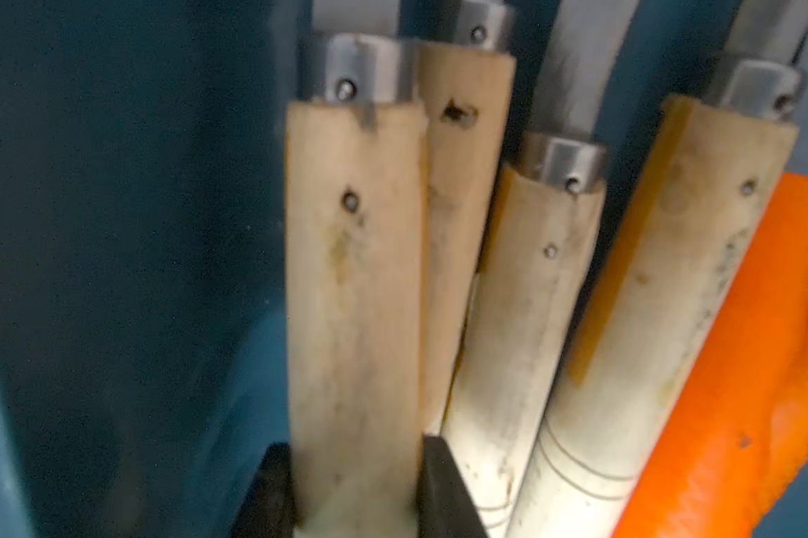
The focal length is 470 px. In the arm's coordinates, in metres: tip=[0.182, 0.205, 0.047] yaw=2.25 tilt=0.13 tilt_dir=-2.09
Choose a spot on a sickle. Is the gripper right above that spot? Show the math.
Sickle: at (352, 290)
Where the gripper would land: (360, 467)
Offset right in the image: about -0.001 m
Offset up in the image: about 0.046 m
Image right, in the arm's axes = (cos(yaw), sin(yaw)) = (cos(2.25), sin(2.25)) = (-0.628, 0.778)
Image up, in the arm's axes = (-sin(yaw), cos(yaw)) = (-0.778, -0.628)
Move = offset right * image right + offset up * image up = -0.001 * (-0.628, 0.778) + 0.046 * (-0.778, -0.628) = (-0.035, -0.030) m
Target = tip + move = (0.182, 0.205) + (-0.035, -0.030) = (0.147, 0.175) m
Distance to move = sqrt((-0.035)^2 + (-0.030)^2) = 0.046 m
Lined up (within 0.02 m)? 0.046 >= 0.02, so no
